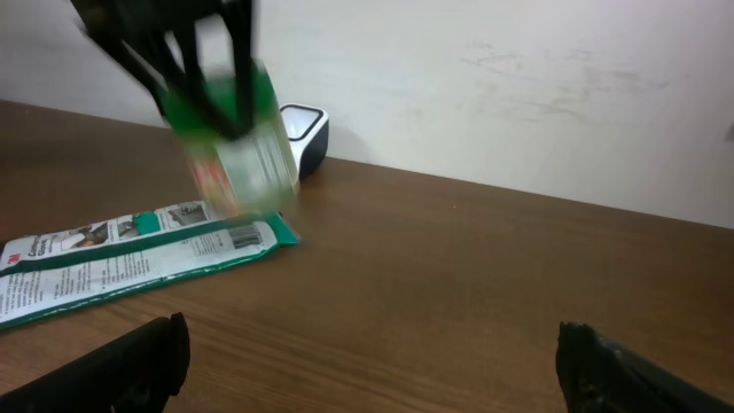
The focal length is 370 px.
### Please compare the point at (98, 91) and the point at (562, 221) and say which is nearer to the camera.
The point at (562, 221).

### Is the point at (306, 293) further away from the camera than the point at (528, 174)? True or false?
False.

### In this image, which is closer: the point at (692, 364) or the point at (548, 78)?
The point at (692, 364).

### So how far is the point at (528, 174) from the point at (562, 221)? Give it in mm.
~101 mm.

